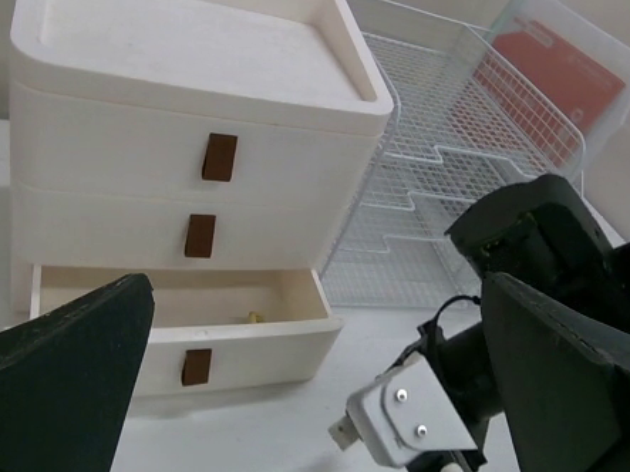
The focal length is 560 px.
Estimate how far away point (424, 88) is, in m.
0.81
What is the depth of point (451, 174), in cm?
60.0
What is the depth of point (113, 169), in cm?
38.8
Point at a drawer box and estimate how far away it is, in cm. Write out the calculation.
Location: (63, 229)
Edges: (11, 221), (327, 248)
Size in pixels = √((327 - 11)² + (248 - 221)²) = 317 px
Physical size ≈ 25.6 cm
Distance = focal length · physical size / size in pixels = 560 · 25.6 / 317 = 45.2 cm
